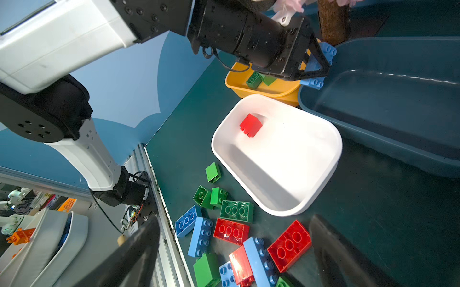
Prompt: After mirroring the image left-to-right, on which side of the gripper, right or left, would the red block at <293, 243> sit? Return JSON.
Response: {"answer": "left"}

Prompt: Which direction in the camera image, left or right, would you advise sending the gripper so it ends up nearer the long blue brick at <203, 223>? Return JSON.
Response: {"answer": "left"}

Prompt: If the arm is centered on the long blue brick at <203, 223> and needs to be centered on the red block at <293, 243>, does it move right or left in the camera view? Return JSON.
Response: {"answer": "right"}

